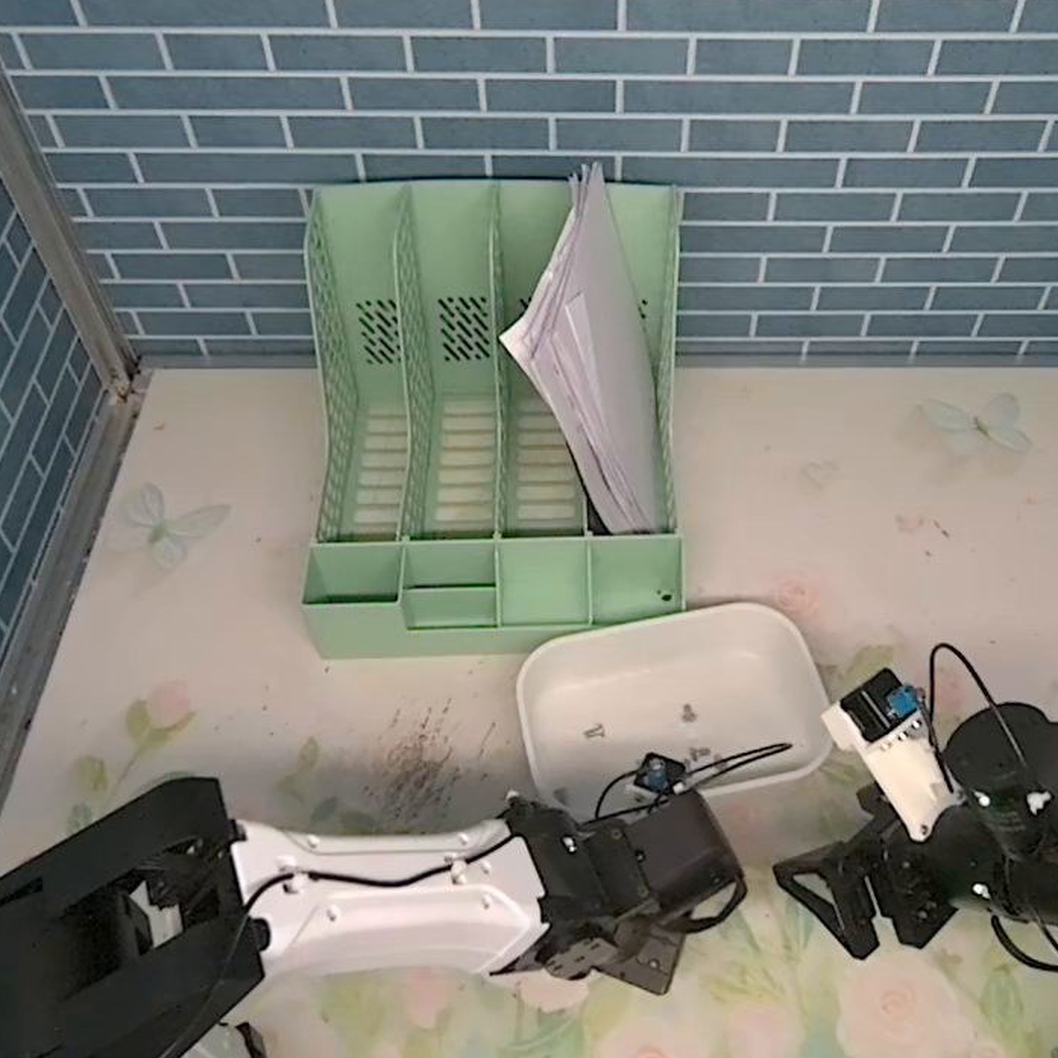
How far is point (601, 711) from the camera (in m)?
0.96
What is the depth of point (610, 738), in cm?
95.3
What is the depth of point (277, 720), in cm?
95.9
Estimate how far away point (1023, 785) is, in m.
0.55
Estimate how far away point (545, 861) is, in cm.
60.4
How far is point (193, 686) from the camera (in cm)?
98.4
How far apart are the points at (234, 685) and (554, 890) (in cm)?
48.2
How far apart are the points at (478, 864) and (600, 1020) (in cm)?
33.1
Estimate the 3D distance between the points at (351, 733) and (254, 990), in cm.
52.1
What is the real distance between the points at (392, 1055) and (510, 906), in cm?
32.8
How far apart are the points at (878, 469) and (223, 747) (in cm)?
67.5
